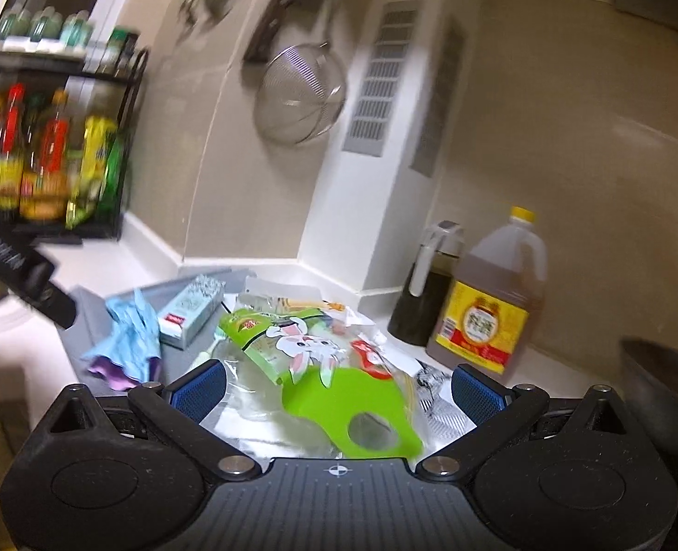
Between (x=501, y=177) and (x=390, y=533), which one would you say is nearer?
(x=390, y=533)

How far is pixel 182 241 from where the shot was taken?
1.469 feet

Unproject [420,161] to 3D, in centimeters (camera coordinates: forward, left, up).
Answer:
(53.1, -13.2, 18.4)

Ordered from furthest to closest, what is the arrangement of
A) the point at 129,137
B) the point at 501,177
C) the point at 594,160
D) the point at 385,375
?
1. the point at 129,137
2. the point at 501,177
3. the point at 594,160
4. the point at 385,375

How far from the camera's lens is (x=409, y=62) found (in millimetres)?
466

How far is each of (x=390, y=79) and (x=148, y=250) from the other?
0.477m

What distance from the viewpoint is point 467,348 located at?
457 millimetres

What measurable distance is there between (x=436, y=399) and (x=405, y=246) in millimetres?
300

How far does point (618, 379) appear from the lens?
0.401 meters

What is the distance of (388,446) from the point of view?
7.67 inches

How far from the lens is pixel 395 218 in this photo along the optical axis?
53.4 centimetres

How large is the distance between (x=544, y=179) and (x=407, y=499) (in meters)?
0.572

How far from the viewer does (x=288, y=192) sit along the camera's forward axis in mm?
545

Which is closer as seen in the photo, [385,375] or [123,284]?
[385,375]

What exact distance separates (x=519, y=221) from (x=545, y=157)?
0.151 meters

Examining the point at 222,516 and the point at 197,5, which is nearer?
the point at 222,516

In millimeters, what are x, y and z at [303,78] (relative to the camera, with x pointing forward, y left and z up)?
(423, 50, 273)

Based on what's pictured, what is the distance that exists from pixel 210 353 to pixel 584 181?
0.577 meters

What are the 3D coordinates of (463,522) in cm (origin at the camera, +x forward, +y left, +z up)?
(4.0, -1.9, -3.7)

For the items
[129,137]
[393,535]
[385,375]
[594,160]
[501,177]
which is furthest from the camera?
[129,137]

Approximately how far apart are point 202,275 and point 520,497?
1.494ft

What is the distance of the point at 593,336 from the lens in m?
0.432

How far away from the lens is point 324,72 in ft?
1.438
